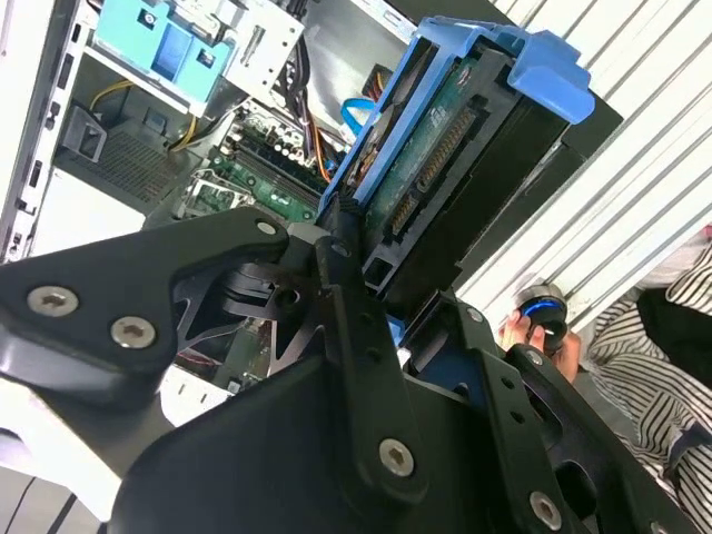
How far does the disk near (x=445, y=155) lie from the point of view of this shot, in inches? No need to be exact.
4

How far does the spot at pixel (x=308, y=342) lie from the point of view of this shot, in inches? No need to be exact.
4

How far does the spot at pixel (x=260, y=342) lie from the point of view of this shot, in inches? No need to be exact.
22

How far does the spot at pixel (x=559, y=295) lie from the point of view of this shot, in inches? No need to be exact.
23

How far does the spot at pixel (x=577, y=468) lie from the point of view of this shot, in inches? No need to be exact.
4

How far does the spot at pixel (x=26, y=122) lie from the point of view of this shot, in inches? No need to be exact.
13

